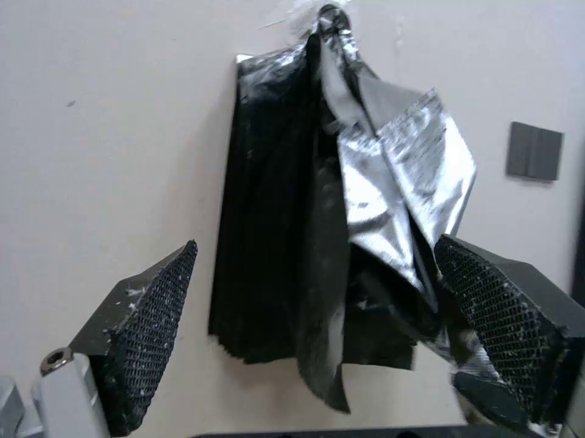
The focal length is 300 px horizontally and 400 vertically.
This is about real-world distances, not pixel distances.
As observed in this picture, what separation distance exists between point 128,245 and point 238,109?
0.222m

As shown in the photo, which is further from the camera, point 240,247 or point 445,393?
point 445,393

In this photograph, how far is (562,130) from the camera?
711 millimetres

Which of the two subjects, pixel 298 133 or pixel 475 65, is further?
pixel 475 65

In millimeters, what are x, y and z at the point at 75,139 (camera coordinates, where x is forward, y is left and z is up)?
(397, 292, 84)

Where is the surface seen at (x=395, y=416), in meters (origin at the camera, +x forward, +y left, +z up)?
(0.668, -0.235, -0.331)

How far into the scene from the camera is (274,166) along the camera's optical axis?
0.424 meters

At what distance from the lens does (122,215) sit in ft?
1.407

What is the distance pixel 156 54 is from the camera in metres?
0.418

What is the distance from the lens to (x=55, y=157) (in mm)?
391

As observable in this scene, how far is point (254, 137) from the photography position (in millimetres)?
410

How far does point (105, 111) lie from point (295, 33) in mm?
295

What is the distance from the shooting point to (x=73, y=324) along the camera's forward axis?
1.379 feet

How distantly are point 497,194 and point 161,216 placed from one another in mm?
697

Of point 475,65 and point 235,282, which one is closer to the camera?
point 235,282

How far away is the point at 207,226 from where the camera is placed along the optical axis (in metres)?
0.474

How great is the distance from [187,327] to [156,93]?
275 mm

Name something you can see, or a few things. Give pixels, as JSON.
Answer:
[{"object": "trash bag", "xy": [390, 200]}]
